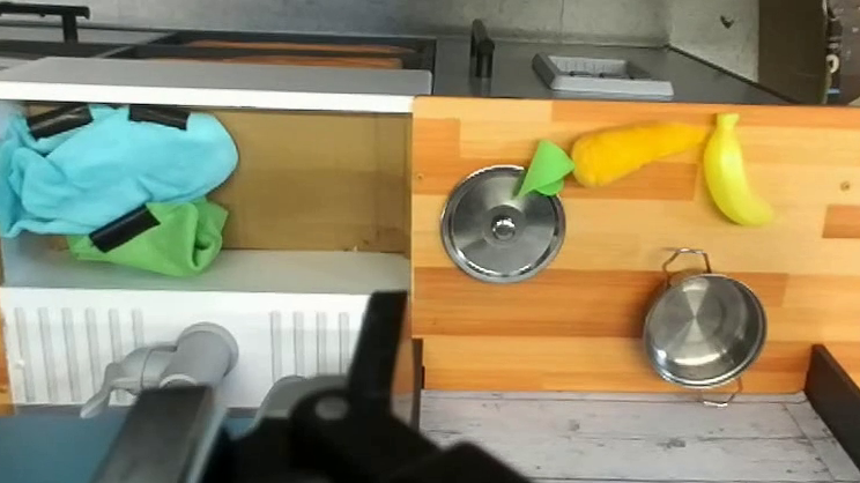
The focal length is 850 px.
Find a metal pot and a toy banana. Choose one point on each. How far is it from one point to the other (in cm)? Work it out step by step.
Metal pot: pixel (704, 332), depth: about 69.6 cm
Toy banana: pixel (731, 175), depth: about 63.7 cm
Offset across the image: about 12.6 cm
Depth offset = 69.6 - 63.7 = 5.9 cm
Total distance = sqrt(offset across the image^2 + depth offset^2) = sqrt(12.6^2 + 5.9^2) = 13.9 cm
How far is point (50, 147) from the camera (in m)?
0.66
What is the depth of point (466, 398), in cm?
70.4
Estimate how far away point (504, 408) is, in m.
0.69
